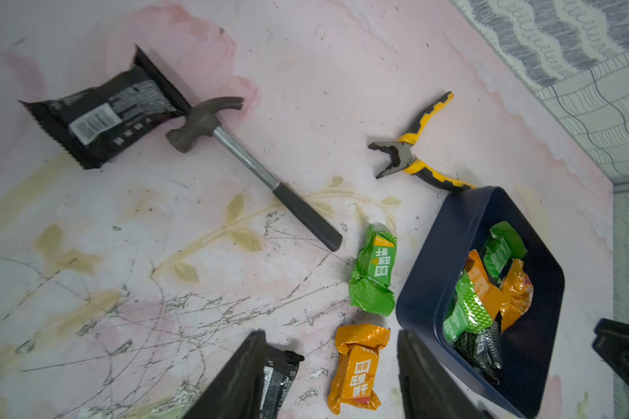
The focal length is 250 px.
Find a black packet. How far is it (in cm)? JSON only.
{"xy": [96, 121], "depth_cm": 15.8}
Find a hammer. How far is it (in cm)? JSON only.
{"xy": [201, 124], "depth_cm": 19.3}
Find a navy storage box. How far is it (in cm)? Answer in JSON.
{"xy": [472, 210], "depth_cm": 27.8}
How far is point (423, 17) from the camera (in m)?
0.36
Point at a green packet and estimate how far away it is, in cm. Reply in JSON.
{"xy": [370, 281], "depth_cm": 24.3}
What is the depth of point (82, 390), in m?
0.16
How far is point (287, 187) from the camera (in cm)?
22.3
